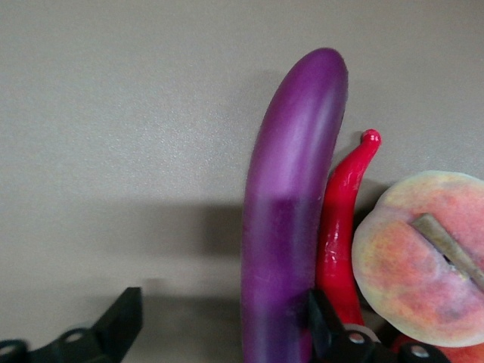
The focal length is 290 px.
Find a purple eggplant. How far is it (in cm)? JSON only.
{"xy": [301, 124], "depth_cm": 12.5}
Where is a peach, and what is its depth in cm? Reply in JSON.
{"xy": [407, 281], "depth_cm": 12.4}
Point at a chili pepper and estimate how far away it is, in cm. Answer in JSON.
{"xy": [335, 279], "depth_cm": 15.3}
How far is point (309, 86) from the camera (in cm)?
12.6
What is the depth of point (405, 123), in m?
0.182
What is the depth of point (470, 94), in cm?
18.6
